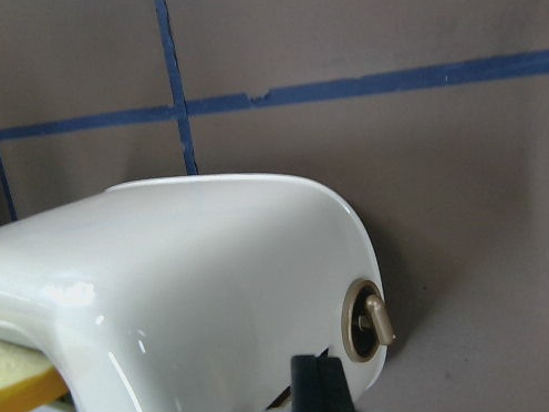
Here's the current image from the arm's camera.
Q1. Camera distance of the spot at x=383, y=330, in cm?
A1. 24.1 cm

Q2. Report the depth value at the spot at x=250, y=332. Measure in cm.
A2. 19.0 cm

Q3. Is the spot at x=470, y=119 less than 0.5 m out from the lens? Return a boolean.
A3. True

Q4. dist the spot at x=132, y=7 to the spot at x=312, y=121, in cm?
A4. 14.8 cm

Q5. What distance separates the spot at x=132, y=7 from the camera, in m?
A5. 0.329 m

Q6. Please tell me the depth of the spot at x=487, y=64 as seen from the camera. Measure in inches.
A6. 8.7 in

